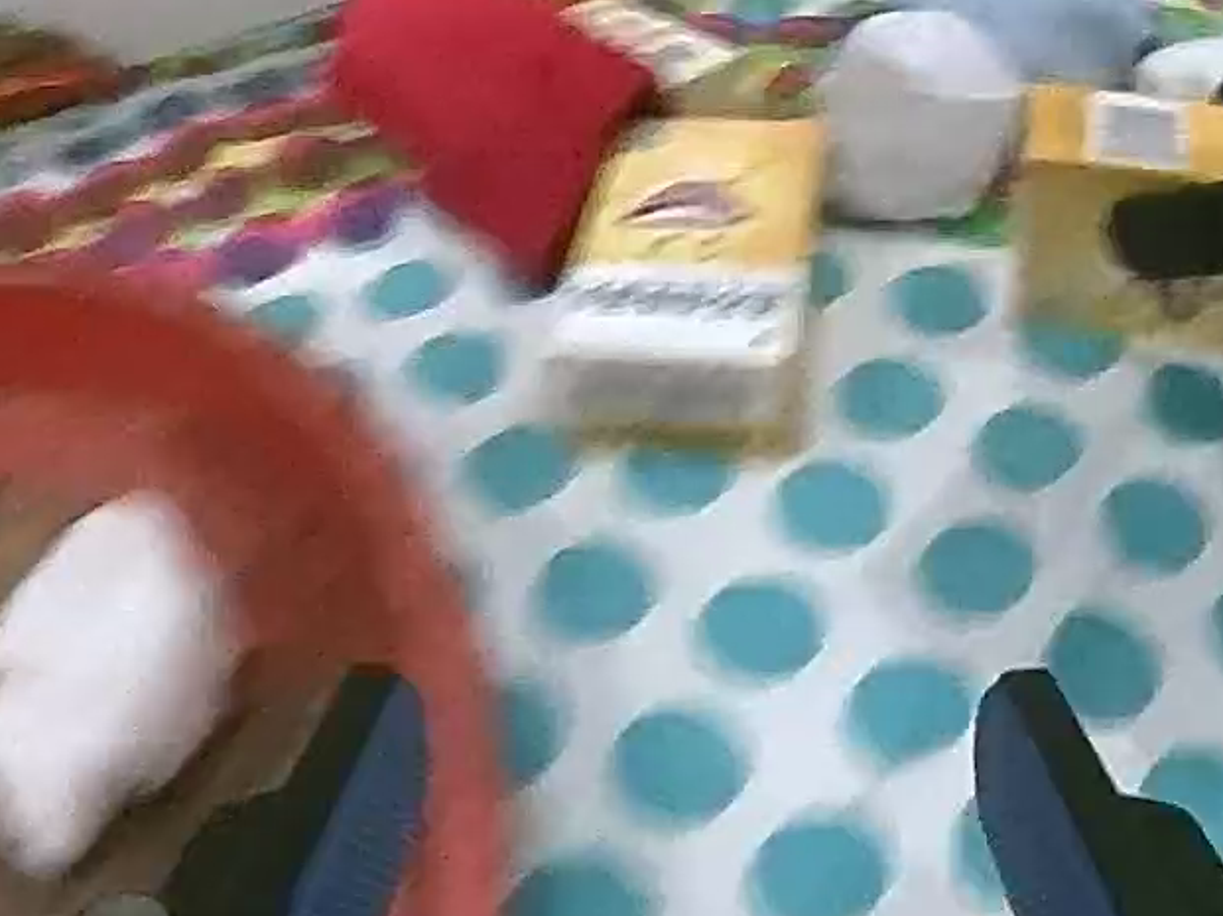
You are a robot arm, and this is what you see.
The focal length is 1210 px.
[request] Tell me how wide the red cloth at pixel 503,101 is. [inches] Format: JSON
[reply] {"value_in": 2.2}
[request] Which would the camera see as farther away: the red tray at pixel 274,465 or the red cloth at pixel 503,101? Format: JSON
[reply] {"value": "red cloth"}
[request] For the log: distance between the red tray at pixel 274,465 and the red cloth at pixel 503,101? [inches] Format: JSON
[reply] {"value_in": 4.2}
